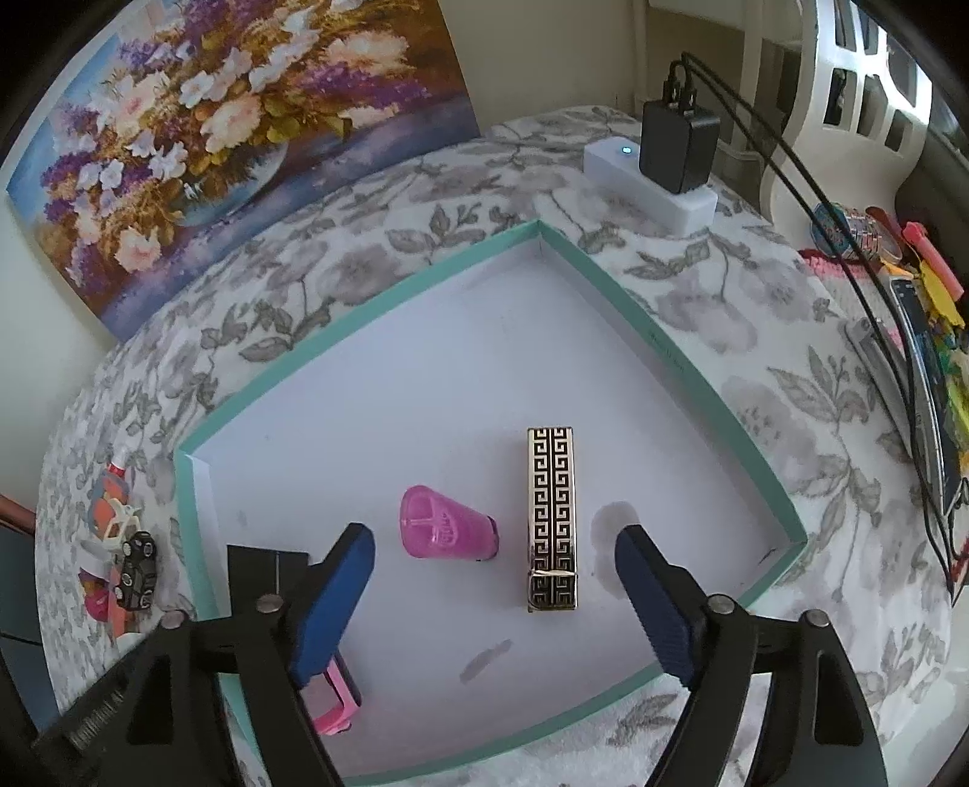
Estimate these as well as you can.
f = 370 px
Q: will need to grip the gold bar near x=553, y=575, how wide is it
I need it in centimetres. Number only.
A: 1.9
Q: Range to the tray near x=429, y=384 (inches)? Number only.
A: 7.9
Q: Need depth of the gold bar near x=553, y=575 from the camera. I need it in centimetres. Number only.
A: 14.0
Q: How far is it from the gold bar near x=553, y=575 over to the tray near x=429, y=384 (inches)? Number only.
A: 4.7
